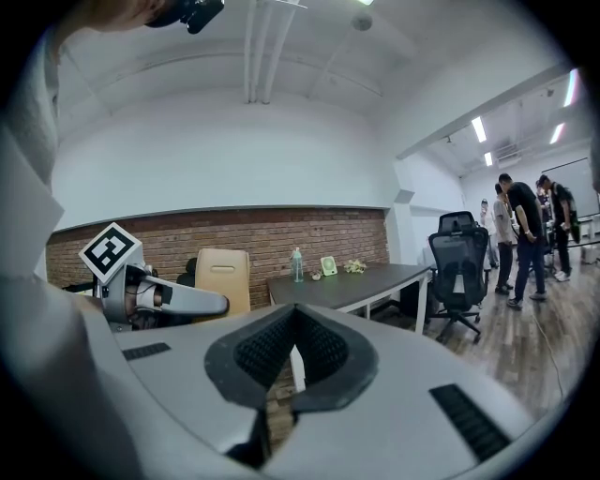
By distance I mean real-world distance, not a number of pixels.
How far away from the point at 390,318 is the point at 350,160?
2.058 meters

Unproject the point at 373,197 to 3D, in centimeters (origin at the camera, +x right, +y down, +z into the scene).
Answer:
(94.6, -51.0, 166.2)

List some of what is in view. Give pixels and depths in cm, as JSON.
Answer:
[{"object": "calculator", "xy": [328, 266], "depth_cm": 122.5}]

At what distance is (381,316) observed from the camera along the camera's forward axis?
1562mm

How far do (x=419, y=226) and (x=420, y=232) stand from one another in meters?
0.101

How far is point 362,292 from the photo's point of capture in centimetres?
70.6

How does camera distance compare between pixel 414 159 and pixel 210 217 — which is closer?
pixel 210 217

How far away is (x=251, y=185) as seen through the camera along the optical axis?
47.39 inches

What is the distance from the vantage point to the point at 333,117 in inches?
64.20

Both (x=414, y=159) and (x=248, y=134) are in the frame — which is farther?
(x=414, y=159)

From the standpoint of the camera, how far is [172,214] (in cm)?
106.2

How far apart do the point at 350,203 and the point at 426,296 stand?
1.187 metres

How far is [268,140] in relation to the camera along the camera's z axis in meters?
1.295

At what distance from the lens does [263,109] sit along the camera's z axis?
1.322 m

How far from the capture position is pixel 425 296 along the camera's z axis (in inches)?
36.04

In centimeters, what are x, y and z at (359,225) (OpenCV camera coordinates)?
(75.4, -14.7, 170.6)

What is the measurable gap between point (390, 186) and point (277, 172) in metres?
1.532

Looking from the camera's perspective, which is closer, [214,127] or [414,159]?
[214,127]
